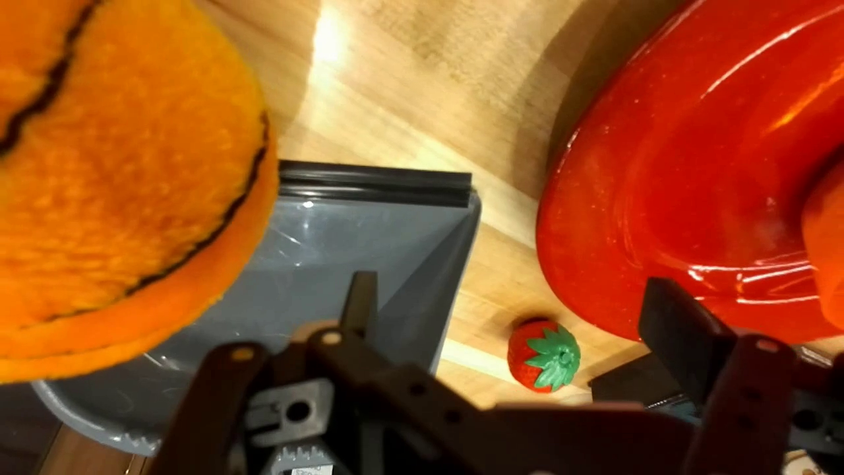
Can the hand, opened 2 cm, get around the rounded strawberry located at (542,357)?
no
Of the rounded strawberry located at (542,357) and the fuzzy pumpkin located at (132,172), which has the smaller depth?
the fuzzy pumpkin
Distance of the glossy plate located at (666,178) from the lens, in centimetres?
20.6 cm
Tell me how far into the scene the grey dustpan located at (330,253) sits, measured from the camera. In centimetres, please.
24.7 cm
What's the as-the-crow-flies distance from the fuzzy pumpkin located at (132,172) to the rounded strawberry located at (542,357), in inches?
9.3 in
